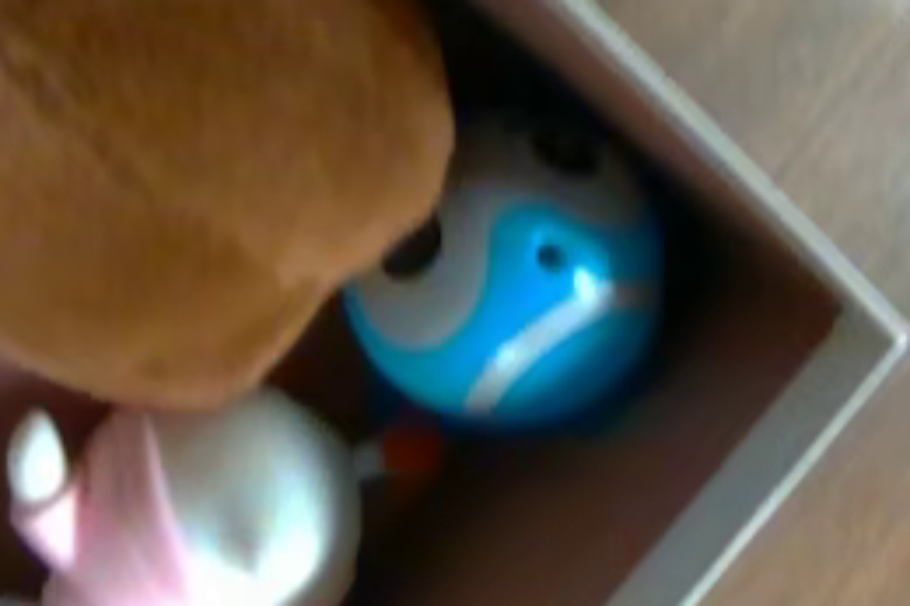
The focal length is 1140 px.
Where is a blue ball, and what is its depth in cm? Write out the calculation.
Pixel: (502, 310)
Edges: (433, 411), (618, 151)
Apparent span = √((618 - 433)² + (411 - 151)²) = 319 px
Real span ≈ 5.5 cm
Depth = focal length · real span / apparent span = 1140 · 5.5 / 319 = 19.7 cm
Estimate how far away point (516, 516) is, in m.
0.213
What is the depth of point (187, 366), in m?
0.155
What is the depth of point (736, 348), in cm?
19.3
